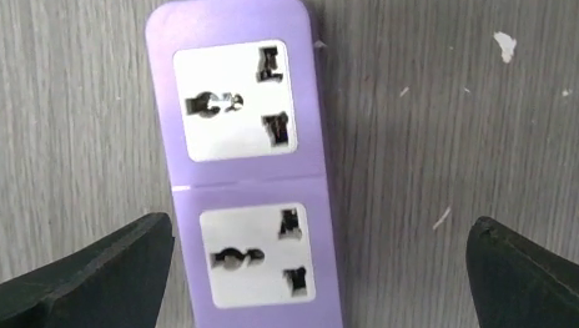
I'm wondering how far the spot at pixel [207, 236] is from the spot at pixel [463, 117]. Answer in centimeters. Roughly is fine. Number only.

10

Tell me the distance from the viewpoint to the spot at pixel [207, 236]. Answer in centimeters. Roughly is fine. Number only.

17

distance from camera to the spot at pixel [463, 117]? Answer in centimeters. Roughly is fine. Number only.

19

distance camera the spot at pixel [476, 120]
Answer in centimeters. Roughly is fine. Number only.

19

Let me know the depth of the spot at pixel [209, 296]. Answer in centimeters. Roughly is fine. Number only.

18

